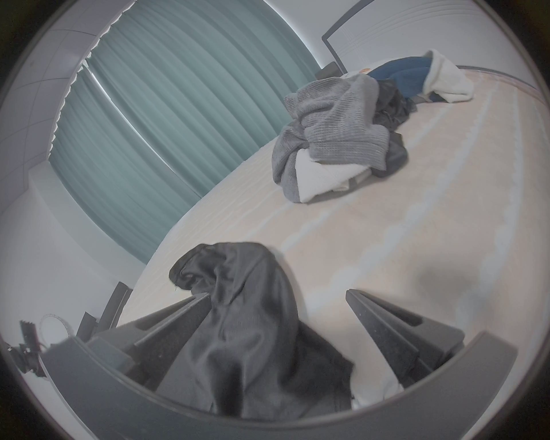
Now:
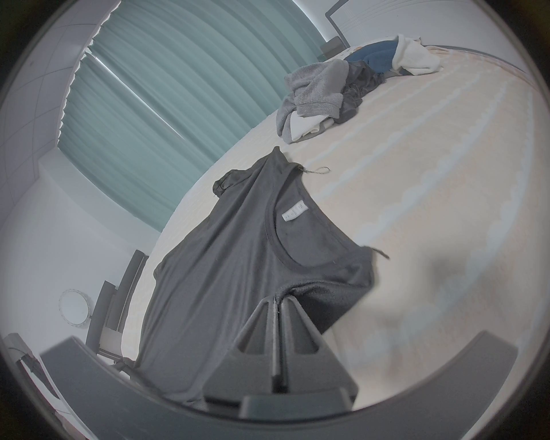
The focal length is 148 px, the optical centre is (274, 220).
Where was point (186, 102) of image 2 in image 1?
[176, 129]
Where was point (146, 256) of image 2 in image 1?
[130, 289]
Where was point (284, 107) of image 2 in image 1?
[285, 142]
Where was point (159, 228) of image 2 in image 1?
[144, 260]
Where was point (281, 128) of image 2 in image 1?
[279, 173]
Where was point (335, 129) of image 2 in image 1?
[377, 188]
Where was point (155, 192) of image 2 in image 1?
[141, 223]
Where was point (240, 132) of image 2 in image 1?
[232, 164]
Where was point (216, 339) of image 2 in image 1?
out of view
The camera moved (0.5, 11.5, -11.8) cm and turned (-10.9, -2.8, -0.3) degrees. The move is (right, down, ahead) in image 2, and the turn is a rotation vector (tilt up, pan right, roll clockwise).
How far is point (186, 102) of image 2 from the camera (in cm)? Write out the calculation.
Same point in image 1: (176, 129)
Lens distortion: too large to triangulate
Estimated depth ≈ 105.1 cm
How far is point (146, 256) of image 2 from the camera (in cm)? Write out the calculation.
Same point in image 1: (130, 289)
Lens distortion: too large to triangulate
Estimated depth ≈ 179.9 cm
